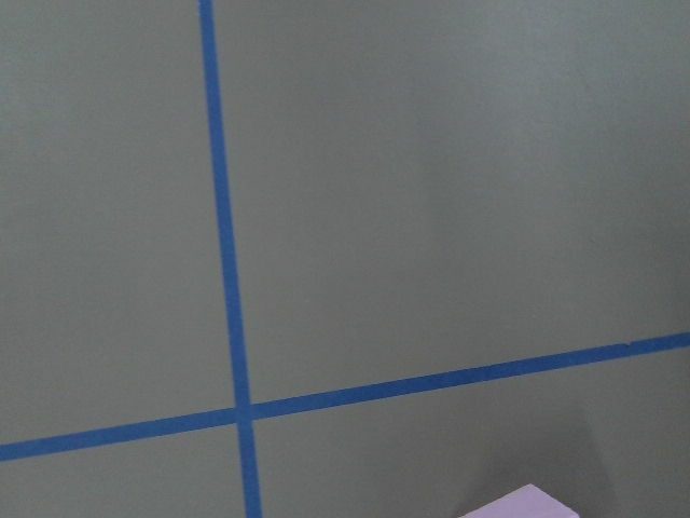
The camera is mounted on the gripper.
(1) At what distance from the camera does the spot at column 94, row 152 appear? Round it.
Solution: Close to 0.34 m.
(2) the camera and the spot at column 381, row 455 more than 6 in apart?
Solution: yes
